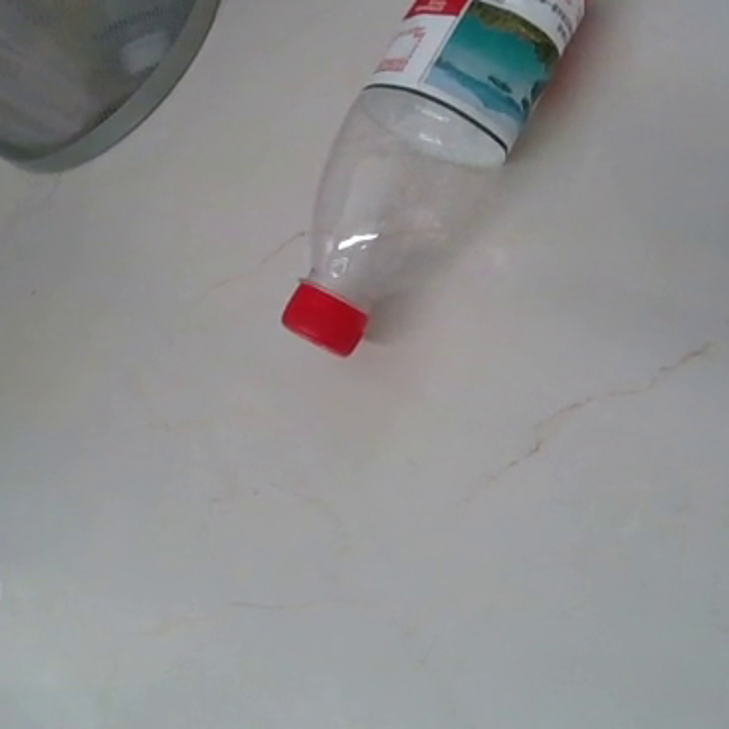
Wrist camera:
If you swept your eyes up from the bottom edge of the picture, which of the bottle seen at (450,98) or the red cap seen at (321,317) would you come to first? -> the red cap
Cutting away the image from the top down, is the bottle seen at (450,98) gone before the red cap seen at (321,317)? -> yes
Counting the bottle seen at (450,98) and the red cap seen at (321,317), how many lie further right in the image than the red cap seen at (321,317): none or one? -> one
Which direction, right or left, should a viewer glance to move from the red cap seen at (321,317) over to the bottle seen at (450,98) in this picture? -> right
